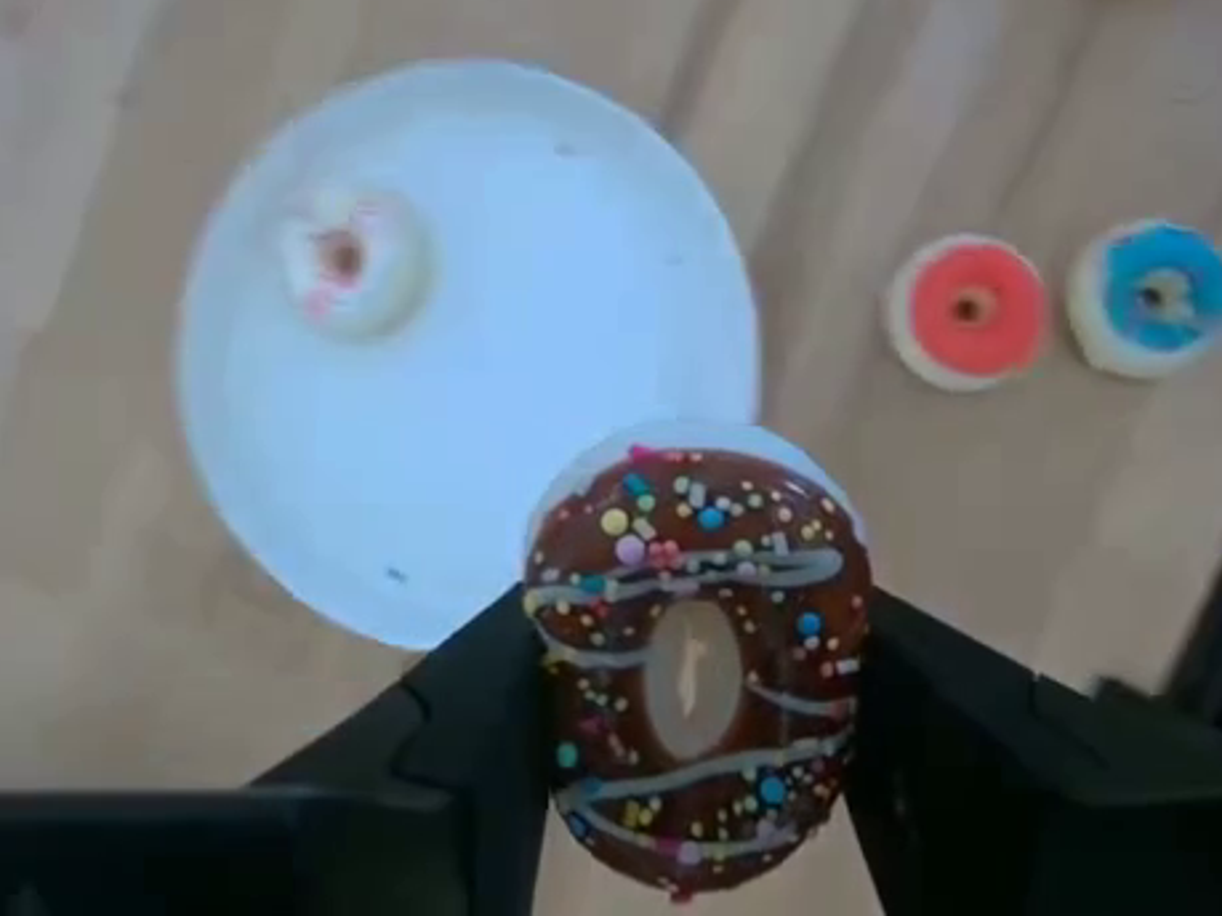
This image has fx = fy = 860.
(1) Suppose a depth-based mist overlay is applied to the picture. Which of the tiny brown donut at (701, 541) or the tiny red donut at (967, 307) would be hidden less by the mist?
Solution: the tiny brown donut
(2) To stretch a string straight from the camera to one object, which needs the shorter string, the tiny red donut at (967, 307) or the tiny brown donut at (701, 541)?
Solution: the tiny brown donut
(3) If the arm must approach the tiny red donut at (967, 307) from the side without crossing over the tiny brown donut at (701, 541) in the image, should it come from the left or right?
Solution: right
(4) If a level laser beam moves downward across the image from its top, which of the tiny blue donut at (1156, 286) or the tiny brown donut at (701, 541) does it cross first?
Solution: the tiny blue donut
